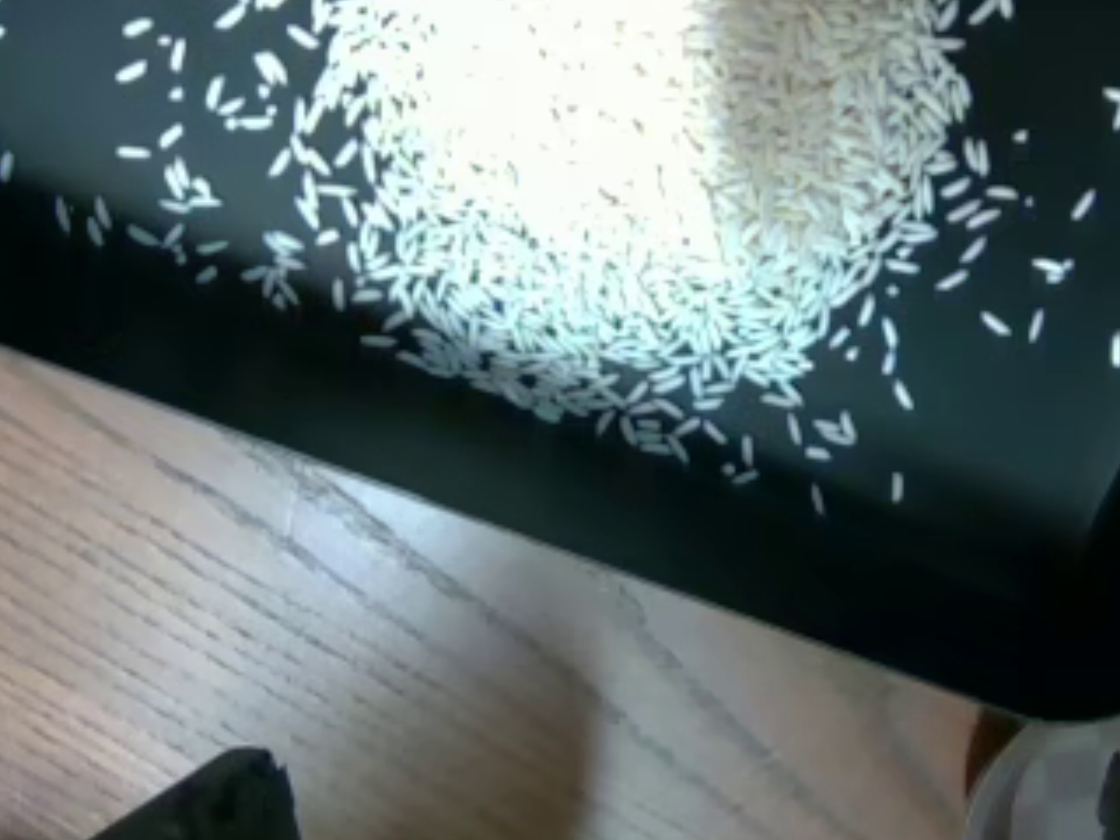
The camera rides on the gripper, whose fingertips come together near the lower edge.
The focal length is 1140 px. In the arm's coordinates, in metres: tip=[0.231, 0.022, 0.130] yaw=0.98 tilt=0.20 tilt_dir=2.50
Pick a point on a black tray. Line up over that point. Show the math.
Black tray: pixel (1037, 582)
Where the gripper would land: (680, 400)
Gap right in the image ≈ 0.075 m
Gap up in the image ≈ -0.039 m
Image right, in the arm's axes = (cos(yaw), sin(yaw)) = (cos(0.98), sin(0.98)) = (0.557, 0.830)
Image up, in the arm's axes = (-sin(yaw), cos(yaw)) = (-0.830, 0.557)
Move = gap right × image right + gap up × image up = 0.075 × (0.557, 0.830) + (-0.039) × (-0.830, 0.557) = (0.074, 0.041) m
Target = tip + move = (0.231, 0.022) + (0.074, 0.041) = (0.305, 0.063) m
Distance to move = √(0.074² + 0.041²) = 0.085 m
Lined up to begin with (within 0.02 m)? 0.085 ≥ 0.02, so no
